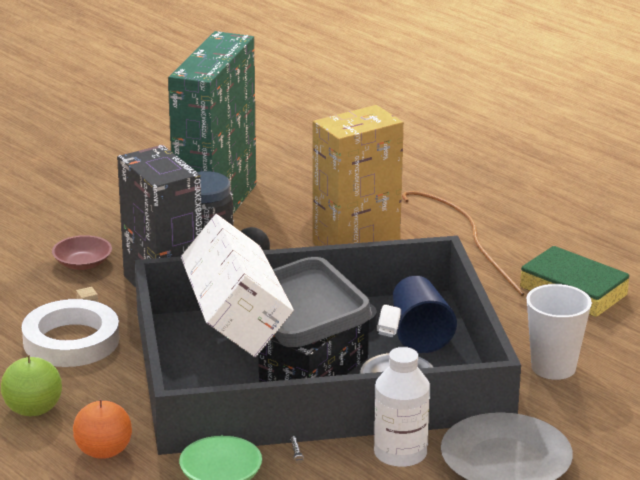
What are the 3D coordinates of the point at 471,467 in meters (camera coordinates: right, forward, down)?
(0.161, 1.883, 0.242)

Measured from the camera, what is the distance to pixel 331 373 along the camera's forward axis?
2.016 m

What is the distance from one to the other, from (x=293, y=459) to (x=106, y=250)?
1.670 ft

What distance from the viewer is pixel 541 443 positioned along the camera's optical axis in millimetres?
1920

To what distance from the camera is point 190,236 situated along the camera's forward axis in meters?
2.154

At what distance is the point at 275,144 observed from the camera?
2.592 m

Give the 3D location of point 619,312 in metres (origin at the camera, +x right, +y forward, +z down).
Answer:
(0.368, 2.178, 0.089)

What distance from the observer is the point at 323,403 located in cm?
191.5

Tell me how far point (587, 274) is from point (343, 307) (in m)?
0.352

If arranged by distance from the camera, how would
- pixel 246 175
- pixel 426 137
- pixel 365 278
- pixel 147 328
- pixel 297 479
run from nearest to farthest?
pixel 297 479
pixel 147 328
pixel 365 278
pixel 246 175
pixel 426 137

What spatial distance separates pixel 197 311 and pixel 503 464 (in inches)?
18.47

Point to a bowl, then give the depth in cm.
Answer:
[82,251], 229.8 cm

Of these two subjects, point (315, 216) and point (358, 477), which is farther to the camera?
point (315, 216)

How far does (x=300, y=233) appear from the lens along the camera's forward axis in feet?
7.719

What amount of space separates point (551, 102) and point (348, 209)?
1.959 ft

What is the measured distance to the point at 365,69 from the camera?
2837 millimetres

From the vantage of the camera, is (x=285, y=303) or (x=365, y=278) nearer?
(x=285, y=303)

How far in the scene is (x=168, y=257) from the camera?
214.1 centimetres
